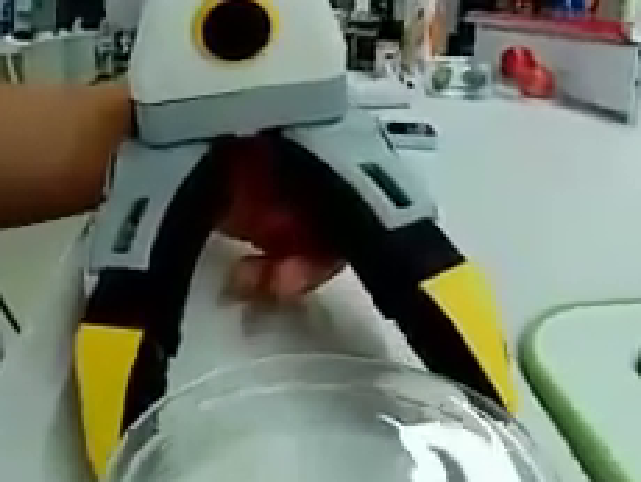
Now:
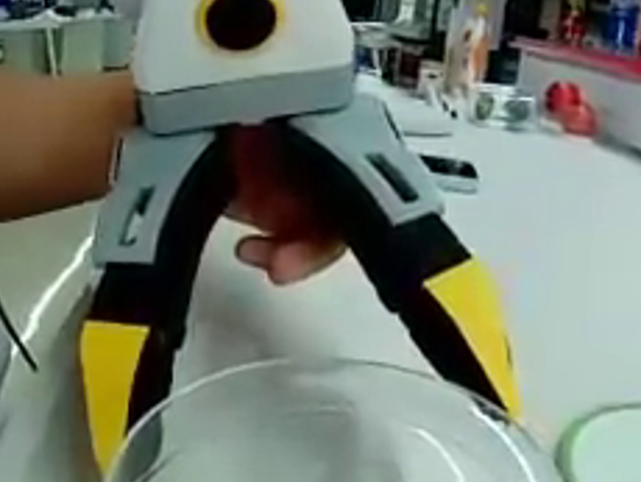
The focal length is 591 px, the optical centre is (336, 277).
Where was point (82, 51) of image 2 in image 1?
[44, 73]
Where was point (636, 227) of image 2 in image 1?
[594, 168]
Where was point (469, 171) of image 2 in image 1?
[428, 131]
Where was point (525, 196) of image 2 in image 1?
[487, 156]
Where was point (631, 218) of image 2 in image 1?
[588, 161]
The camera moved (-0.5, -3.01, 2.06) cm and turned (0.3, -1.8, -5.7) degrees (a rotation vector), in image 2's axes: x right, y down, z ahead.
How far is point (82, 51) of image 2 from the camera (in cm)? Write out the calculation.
In image 1: (44, 73)
Lens distortion: too large to triangulate
Depth by eye ≈ 507.8 cm
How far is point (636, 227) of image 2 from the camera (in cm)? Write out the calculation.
In image 1: (594, 168)
Lens distortion: too large to triangulate
Depth by eye ≈ 50.6 cm
